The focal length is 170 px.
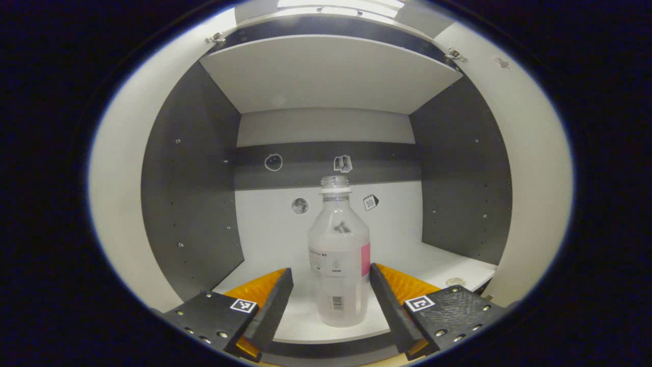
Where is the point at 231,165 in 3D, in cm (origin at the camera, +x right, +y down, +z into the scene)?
(-22.6, -5.6, 33.9)

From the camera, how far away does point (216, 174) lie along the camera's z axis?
0.877 feet

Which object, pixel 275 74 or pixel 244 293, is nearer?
pixel 244 293

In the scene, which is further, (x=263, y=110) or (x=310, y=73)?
(x=263, y=110)

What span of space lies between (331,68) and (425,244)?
0.564 m

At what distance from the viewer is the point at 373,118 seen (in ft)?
1.374

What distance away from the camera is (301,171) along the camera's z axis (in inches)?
15.16

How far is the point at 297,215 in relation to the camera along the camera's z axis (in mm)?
379

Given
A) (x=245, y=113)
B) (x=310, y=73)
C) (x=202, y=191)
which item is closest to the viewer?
(x=202, y=191)

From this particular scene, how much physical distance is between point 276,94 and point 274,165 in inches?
7.94

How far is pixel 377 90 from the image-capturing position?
31.8 cm

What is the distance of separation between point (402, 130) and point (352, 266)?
45.4 centimetres

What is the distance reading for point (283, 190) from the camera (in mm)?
377

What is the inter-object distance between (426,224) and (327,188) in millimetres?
407

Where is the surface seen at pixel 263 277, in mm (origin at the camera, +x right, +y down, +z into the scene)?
(-60, 97, 124)

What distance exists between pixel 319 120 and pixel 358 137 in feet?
0.380

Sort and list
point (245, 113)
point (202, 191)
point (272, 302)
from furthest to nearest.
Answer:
point (245, 113) → point (202, 191) → point (272, 302)

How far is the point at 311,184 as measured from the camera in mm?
387

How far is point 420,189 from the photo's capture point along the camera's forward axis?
0.425m

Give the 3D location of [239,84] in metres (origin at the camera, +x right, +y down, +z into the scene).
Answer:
(-0.186, -0.249, 0.247)

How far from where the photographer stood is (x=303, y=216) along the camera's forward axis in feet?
1.248

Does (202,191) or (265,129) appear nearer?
(202,191)

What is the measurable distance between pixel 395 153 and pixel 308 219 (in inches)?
12.14
